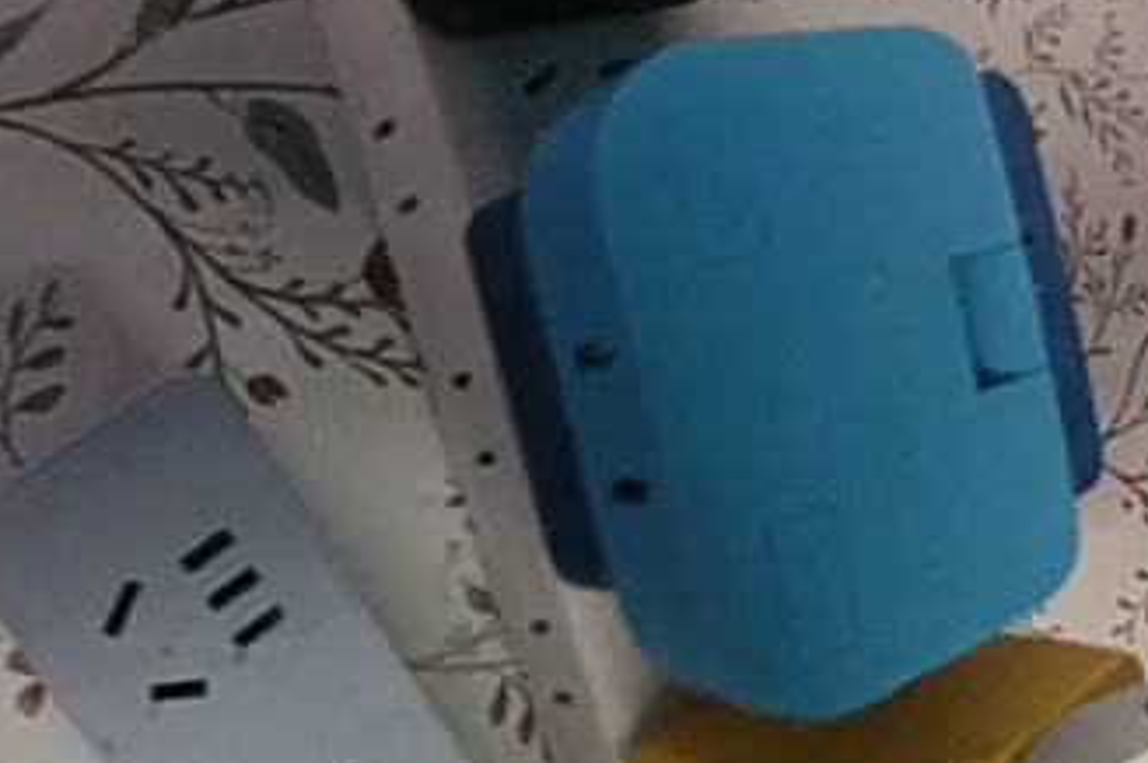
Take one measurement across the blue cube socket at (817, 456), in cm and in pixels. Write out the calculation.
Real size ≈ 7.2 cm
Endpoints: (708, 42), (881, 695)
Apparent size = √((881 - 708)² + (695 - 42)²) = 676 px
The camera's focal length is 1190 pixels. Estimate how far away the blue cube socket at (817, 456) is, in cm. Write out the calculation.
Depth = focal length · real size / apparent size = 1190 · 7.2 / 676 = 12.7 cm
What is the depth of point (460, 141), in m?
0.165
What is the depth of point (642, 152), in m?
0.116
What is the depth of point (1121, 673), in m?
0.154
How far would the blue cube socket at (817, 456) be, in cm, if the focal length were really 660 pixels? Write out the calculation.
Depth = focal length · real size / apparent size = 660 · 7.2 / 676 = 7.0 cm
